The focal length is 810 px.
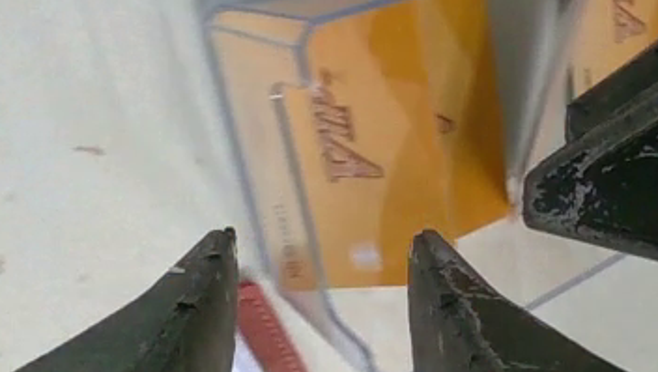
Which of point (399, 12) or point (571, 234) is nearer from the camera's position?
point (571, 234)

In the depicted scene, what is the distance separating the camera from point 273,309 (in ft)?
0.826

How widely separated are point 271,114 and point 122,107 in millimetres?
44

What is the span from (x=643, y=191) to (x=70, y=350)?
0.357 feet

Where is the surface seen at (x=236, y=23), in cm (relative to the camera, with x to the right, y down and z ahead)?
(-2.6, -4.6, 22.3)

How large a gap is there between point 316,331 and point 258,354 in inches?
0.89

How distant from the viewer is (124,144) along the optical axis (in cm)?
21.7

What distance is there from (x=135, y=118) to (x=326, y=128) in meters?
0.052

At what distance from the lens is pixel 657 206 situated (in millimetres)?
152

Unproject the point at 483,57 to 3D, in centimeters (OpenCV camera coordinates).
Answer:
(4.6, -3.9, 24.0)

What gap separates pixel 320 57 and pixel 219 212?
56 mm

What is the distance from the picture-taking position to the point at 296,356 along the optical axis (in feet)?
0.854

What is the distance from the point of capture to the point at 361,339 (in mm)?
273

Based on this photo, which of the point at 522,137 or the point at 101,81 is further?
the point at 522,137

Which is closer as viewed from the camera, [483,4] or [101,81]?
[101,81]

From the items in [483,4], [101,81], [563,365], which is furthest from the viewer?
[483,4]

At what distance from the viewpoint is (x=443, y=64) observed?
0.232 meters

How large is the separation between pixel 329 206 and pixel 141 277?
0.057 meters

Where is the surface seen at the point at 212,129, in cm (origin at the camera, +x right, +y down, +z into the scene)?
(-3.3, -1.6, 22.8)

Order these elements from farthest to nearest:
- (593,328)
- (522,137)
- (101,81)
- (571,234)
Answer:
(593,328) > (522,137) > (101,81) > (571,234)

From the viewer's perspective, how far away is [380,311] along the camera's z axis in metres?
0.273

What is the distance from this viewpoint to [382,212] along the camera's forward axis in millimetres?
235

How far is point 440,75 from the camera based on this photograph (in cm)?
23.2
